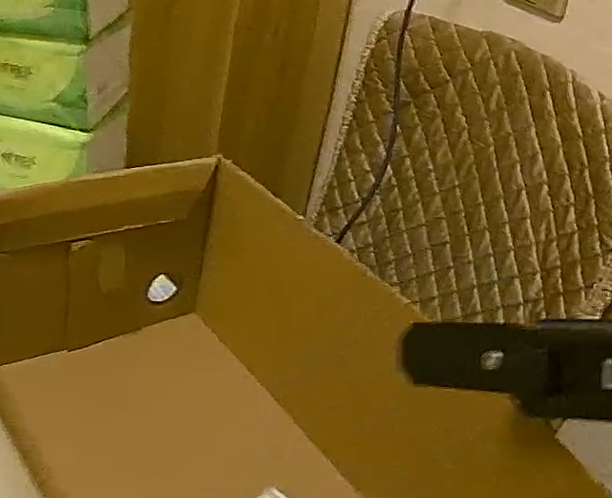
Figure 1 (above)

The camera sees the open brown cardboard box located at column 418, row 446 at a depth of thirty-seven centimetres.
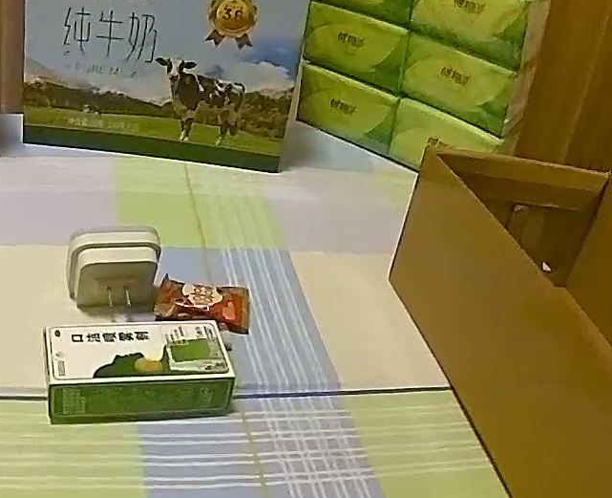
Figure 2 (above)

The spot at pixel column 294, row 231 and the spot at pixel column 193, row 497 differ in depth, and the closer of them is the spot at pixel column 193, row 497.
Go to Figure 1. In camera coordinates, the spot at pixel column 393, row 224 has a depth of eighty-nine centimetres.
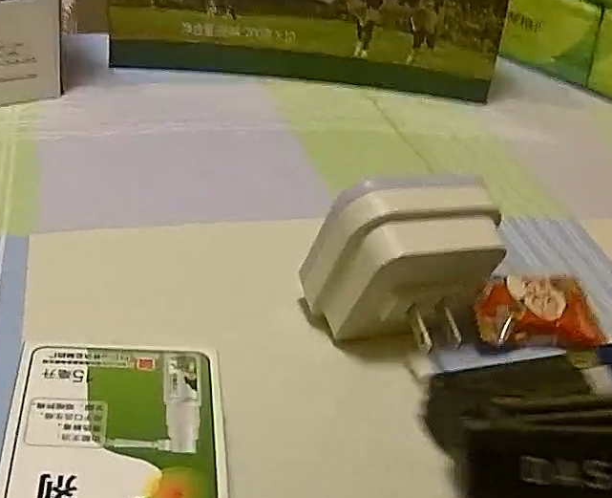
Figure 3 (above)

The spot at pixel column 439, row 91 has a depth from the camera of fifty centimetres.
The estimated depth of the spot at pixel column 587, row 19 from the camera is fifty-eight centimetres.
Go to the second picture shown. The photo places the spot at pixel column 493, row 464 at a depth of forty-six centimetres.
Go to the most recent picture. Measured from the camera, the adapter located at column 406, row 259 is twenty-two centimetres away.
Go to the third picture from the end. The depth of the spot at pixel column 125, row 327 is forty-eight centimetres.
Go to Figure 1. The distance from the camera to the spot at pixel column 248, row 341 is forty-eight centimetres.
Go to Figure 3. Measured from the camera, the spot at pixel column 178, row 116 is forty centimetres away.
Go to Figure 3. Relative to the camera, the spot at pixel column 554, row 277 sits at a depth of thirty centimetres.
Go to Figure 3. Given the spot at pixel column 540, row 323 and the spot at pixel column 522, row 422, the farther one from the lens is the spot at pixel column 540, row 323.
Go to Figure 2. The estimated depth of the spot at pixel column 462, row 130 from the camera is seventy-nine centimetres.
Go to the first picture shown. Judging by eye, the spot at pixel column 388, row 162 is eighty-nine centimetres from the camera.
